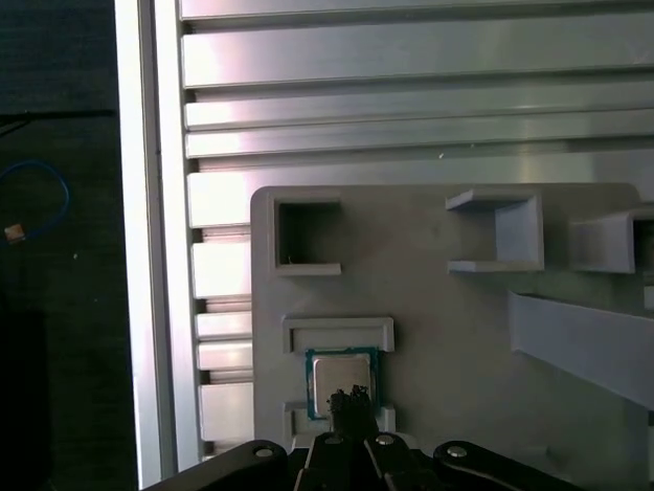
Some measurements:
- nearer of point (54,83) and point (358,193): point (358,193)
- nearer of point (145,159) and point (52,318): point (145,159)
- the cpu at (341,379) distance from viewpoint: 21.0 centimeters
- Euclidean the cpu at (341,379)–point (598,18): 25.2 centimeters
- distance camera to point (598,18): 23.9 centimeters
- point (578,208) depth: 23.0 centimeters
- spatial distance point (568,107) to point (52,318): 122.8 centimeters
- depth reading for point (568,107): 23.7 centimeters
